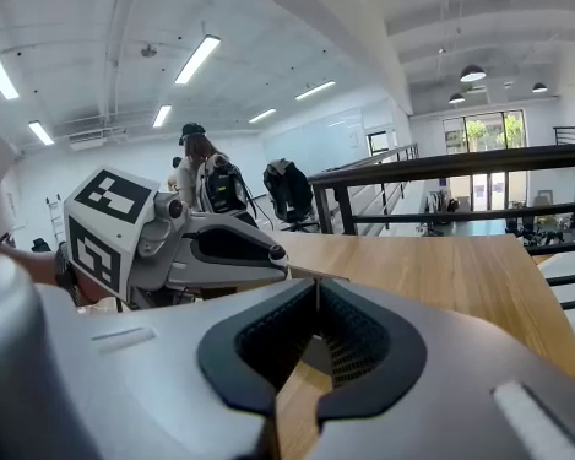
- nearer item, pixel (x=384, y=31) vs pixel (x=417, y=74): Pixel (x=384, y=31).
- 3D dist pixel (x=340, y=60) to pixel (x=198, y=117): 4.5 meters.
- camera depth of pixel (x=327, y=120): 4.8 meters.
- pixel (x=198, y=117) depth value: 5.0 meters.
